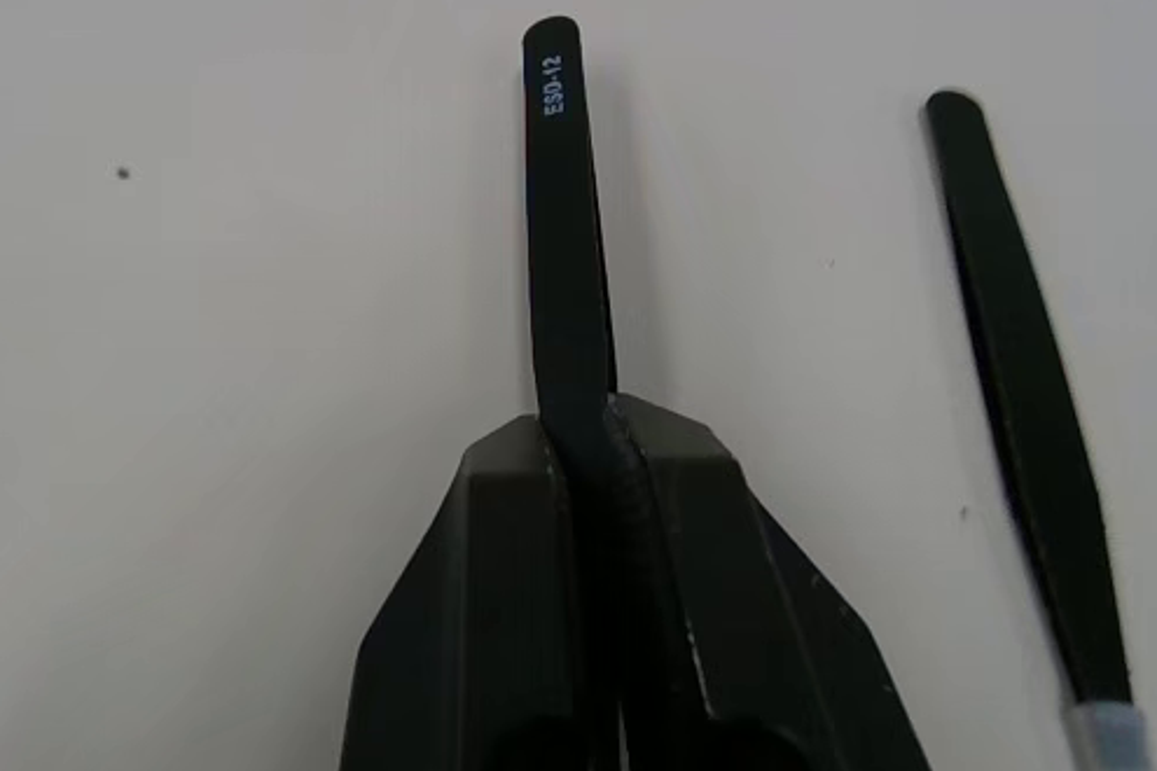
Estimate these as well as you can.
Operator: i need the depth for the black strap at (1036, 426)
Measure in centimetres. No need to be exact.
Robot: 11 cm
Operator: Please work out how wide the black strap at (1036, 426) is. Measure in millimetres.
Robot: 10 mm
